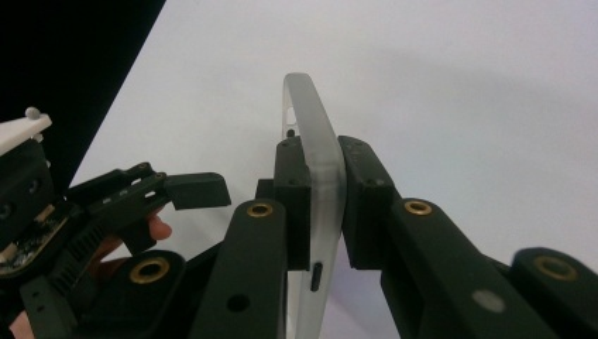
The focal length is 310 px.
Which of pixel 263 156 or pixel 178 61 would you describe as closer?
pixel 263 156

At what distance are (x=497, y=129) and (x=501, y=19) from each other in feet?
0.254

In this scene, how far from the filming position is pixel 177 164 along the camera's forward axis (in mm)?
334

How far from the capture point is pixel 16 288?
14.1 cm

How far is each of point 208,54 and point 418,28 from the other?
0.766ft

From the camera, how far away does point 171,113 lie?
0.363 metres

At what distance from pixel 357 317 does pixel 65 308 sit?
0.520 ft

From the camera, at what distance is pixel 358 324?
0.646 feet

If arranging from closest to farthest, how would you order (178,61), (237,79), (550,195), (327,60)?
(550,195), (327,60), (237,79), (178,61)

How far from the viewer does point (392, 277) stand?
2.96 inches

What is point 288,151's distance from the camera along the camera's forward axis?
9.9cm

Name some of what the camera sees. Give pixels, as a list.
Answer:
- thin clear-edged phone case [320,185]

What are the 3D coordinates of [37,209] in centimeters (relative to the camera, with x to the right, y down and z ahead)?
(-14.7, 2.3, 17.2)

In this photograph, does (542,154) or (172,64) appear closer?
(542,154)

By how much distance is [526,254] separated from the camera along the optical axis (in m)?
0.061

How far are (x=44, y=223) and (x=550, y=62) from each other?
306mm

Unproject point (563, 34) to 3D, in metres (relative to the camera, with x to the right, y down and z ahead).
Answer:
(0.157, -0.080, 0.180)

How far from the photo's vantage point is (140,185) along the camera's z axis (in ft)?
0.639
